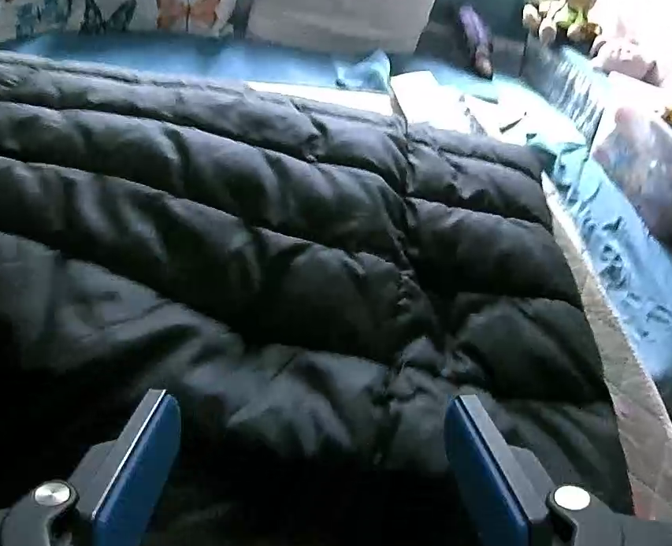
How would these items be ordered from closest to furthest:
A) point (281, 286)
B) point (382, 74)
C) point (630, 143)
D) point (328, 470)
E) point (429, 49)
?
point (328, 470), point (281, 286), point (630, 143), point (382, 74), point (429, 49)

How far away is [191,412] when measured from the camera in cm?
13.0

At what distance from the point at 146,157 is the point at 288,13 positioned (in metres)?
1.475

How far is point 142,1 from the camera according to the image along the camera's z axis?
1342 millimetres

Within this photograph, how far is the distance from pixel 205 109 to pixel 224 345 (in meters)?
0.115

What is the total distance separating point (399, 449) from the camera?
13.2 cm

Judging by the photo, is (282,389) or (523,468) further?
(282,389)

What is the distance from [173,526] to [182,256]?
0.090m

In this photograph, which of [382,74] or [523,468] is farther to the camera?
[382,74]

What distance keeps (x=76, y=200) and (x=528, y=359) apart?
17.3 cm

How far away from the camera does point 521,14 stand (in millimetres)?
1508

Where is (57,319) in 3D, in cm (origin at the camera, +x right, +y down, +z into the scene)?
(-8.7, 1.5, 13.3)

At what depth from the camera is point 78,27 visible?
1.373 meters

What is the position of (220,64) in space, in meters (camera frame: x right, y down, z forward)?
(-0.331, -0.607, 1.282)

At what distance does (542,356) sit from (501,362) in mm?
16

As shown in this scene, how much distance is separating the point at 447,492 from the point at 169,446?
0.077 meters

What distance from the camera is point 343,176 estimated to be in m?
0.193

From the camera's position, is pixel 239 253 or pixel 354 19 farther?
pixel 354 19

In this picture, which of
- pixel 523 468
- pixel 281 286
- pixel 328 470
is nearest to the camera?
pixel 523 468

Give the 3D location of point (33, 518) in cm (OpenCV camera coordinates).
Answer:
(-4.8, 4.1, 6.0)

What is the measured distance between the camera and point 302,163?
7.69 inches

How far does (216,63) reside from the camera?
1288mm

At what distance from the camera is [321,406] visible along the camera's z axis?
139 mm
